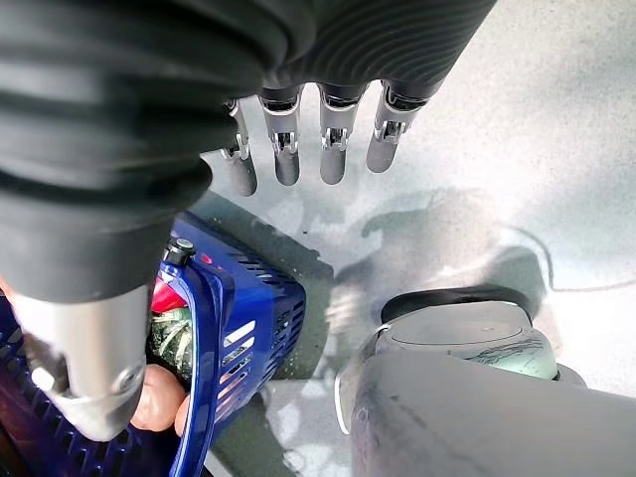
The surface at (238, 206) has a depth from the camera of 57.4 cm.
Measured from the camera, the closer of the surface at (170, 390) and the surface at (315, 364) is the surface at (170, 390).
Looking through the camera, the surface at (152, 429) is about 42.3 cm away.
